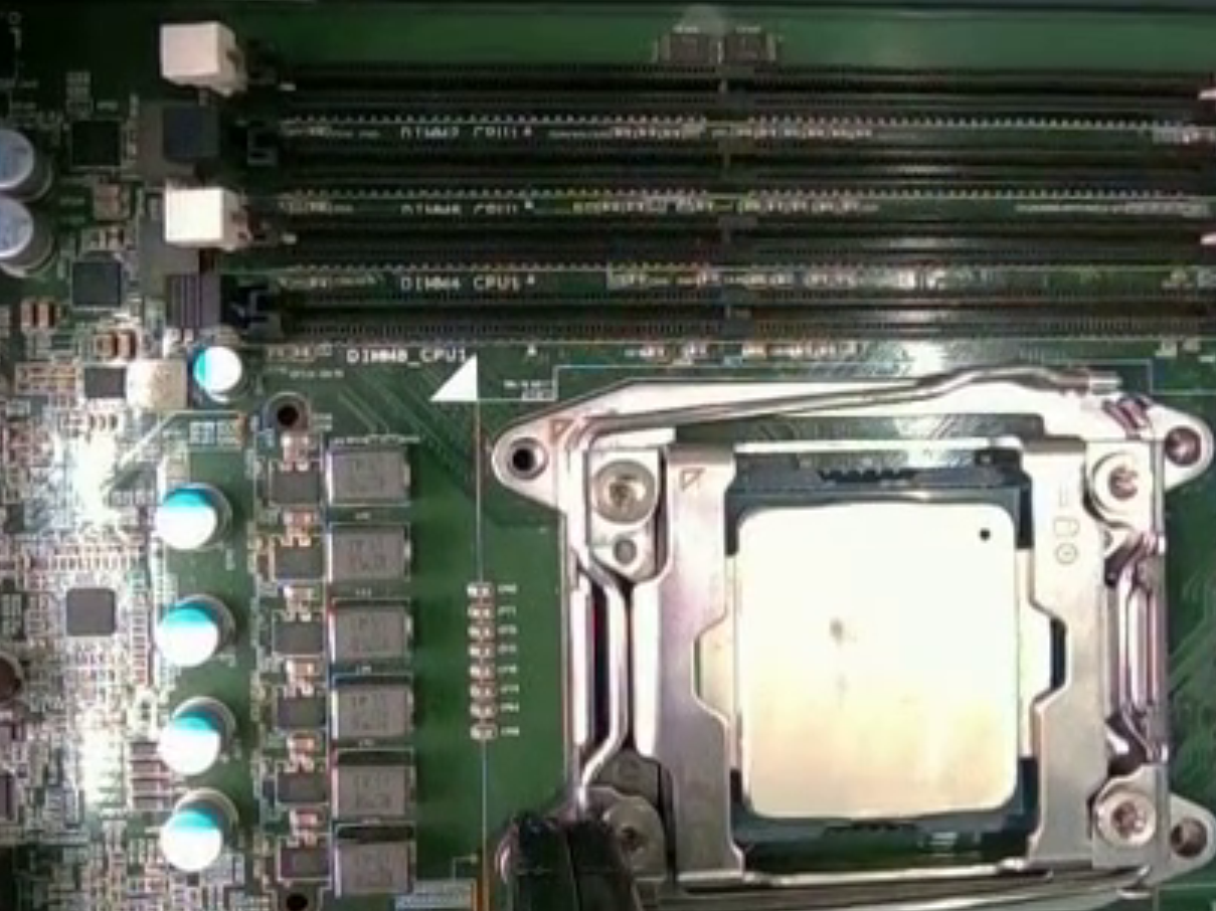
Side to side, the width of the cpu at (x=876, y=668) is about 40 millimetres.
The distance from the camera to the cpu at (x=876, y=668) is 162 millimetres.
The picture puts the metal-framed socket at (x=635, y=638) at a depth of 162 millimetres.
